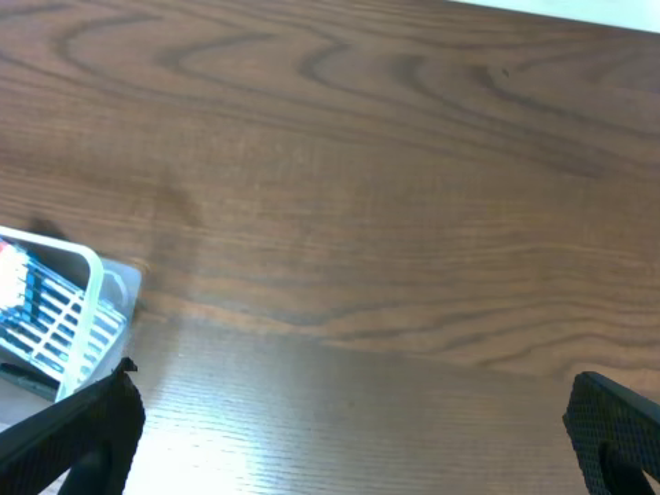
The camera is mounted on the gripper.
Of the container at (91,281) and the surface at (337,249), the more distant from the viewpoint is the surface at (337,249).
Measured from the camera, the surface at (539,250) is 40.4 cm away.
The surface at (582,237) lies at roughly 40.4 cm from the camera.
